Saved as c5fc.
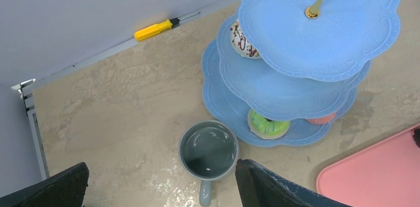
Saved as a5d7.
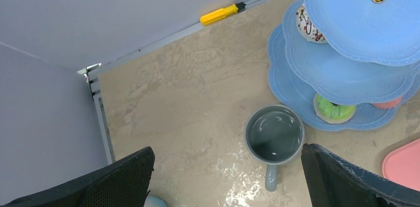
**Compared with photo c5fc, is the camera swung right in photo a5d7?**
no

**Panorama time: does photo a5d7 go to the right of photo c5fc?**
no

